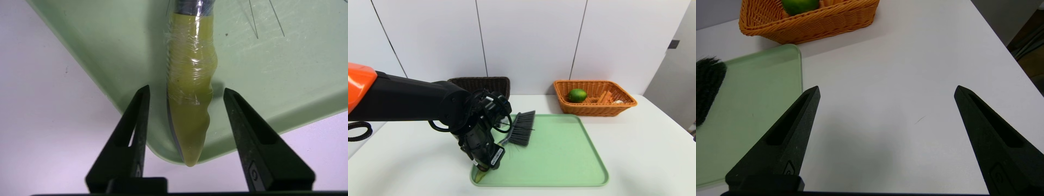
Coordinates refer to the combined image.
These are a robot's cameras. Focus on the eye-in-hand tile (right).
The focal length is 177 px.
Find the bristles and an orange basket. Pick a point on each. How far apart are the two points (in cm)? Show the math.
Bristles: at (707, 87), depth ~ 36.3 cm
Orange basket: at (805, 24), depth ~ 34.6 cm
Offset across the image ~ 24.3 cm
Depth offset = 36.3 - 34.6 = 1.7 cm
Straight-line distance = sqrt(offset across the image**2 + depth offset**2) = sqrt(24.3**2 + 1.7**2) = 24.4 cm
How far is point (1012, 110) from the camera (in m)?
0.282
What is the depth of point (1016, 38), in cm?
80.8
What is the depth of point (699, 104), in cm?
34.6
